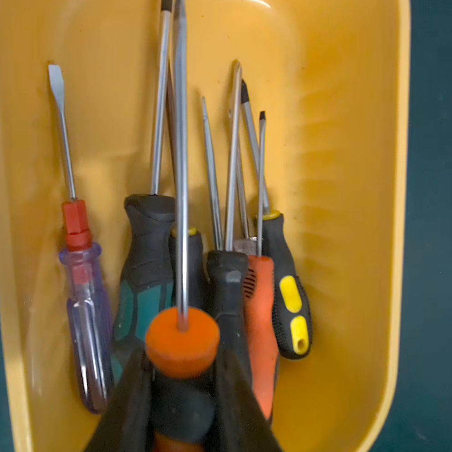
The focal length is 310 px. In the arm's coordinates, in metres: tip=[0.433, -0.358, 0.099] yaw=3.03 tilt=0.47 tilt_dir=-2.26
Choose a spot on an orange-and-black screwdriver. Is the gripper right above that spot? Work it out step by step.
Orange-and-black screwdriver: pixel (181, 336)
Going straight down, the gripper lands at: (186, 369)
Offset right in the picture ≈ -0.005 m
Offset up in the picture ≈ 0.018 m
Picture right, in the arm's axes = (cos(yaw), sin(yaw)) = (cos(3.03), sin(3.03)) = (-0.994, 0.111)
Picture up, in the arm's axes = (-sin(yaw), cos(yaw)) = (-0.111, -0.994)
Move = offset right × picture right + offset up × picture up = -0.005 × (-0.994, 0.111) + 0.018 × (-0.111, -0.994) = (0.003, -0.018) m
Target = tip + move = (0.433, -0.358) + (0.003, -0.018) = (0.436, -0.376) m
Length of the move = √(0.003² + (-0.018)²) = 0.018 m
Lined up (within 0.02 m)? 0.018 < 0.02, so yes
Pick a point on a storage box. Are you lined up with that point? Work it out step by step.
Storage box: pixel (368, 165)
Going straight down, the gripper lands at: (186, 369)
Offset right in the picture ≈ 0.094 m
Offset up in the picture ≈ 0.060 m
Picture right, in the arm's axes = (cos(yaw), sin(yaw)) = (cos(3.03), sin(3.03)) = (-0.994, 0.111)
Picture up, in the arm's axes = (-sin(yaw), cos(yaw)) = (-0.111, -0.994)
Move = offset right × picture right + offset up × picture up = 0.094 × (-0.994, 0.111) + 0.060 × (-0.111, -0.994) = (-0.100, -0.049) m
Target = tip + move = (0.433, -0.358) + (-0.100, -0.049) = (0.333, -0.407) m
Length of the move = √((-0.100)² + (-0.049)²) = 0.111 m
Lined up (within 0.02 m)? 0.111 ≥ 0.02, so no
